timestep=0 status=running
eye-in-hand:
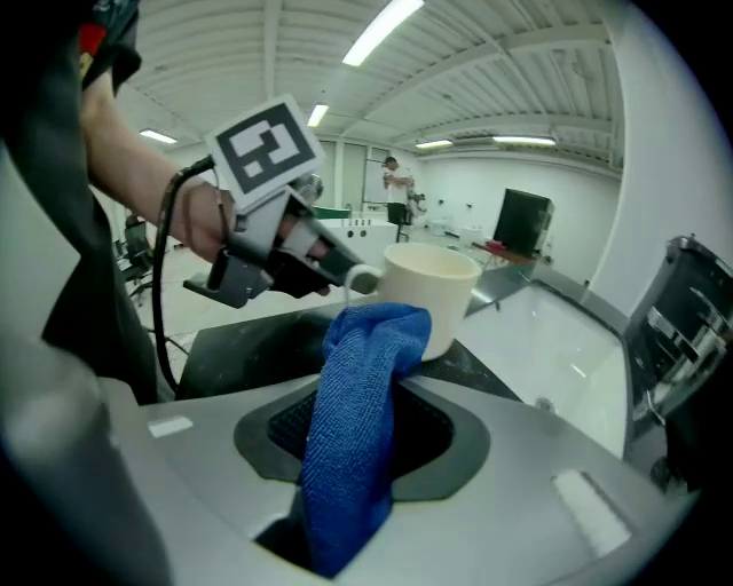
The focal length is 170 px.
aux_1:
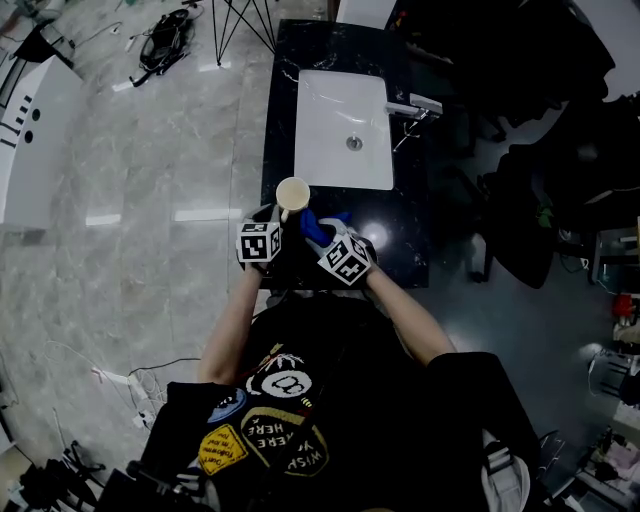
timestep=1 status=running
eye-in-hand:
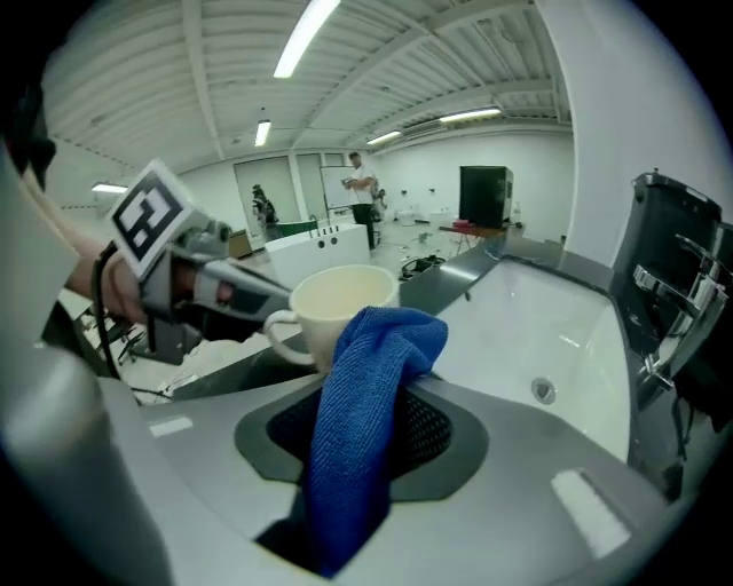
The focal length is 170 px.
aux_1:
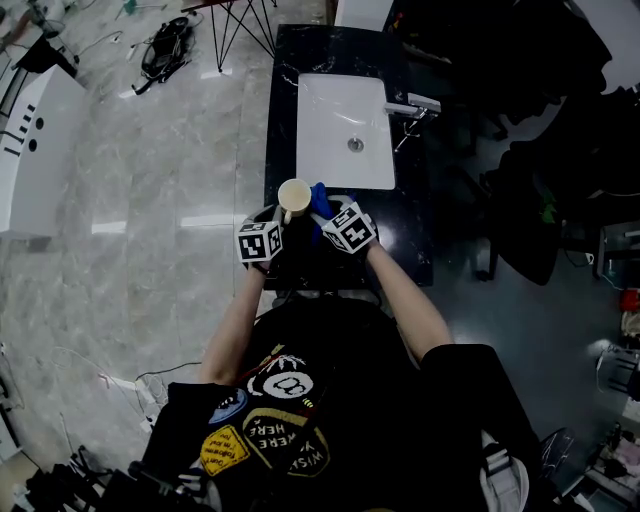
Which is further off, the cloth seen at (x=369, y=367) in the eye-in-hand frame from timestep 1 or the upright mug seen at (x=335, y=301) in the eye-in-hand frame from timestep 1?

the upright mug

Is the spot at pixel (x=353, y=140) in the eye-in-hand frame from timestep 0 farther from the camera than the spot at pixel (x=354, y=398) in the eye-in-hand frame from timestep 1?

yep

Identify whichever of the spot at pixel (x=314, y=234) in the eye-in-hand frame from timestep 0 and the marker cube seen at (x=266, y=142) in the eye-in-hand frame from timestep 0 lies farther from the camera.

the spot at pixel (x=314, y=234) in the eye-in-hand frame from timestep 0

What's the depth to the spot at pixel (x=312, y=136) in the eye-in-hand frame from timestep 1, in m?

~3.462 m

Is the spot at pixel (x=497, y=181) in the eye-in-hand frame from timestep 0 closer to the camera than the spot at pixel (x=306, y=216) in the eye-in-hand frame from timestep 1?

yep

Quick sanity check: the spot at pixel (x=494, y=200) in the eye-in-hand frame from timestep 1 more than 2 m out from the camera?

nope

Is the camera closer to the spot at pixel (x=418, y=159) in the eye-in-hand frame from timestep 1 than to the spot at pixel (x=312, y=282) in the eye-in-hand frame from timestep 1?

nope

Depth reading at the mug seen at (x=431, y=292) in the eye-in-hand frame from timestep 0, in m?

~0.119 m

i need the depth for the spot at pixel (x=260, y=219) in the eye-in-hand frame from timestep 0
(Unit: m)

~0.095 m

